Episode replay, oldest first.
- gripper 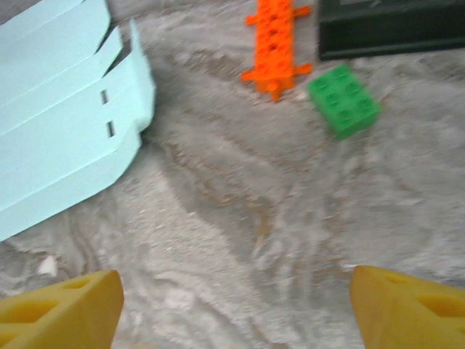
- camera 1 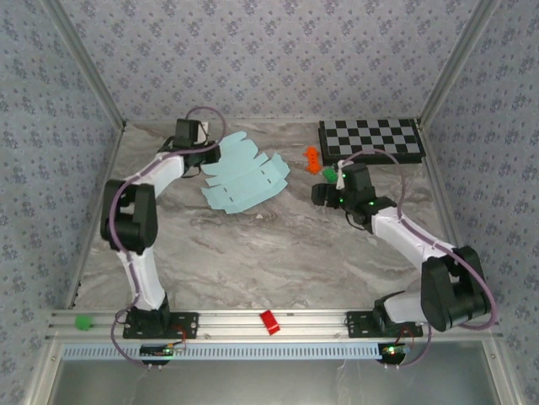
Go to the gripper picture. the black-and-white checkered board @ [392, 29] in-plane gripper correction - 0.12 metres right, 0.08 metres up
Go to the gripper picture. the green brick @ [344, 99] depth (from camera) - 0.20 metres
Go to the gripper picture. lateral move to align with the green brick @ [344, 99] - 0.08 metres right
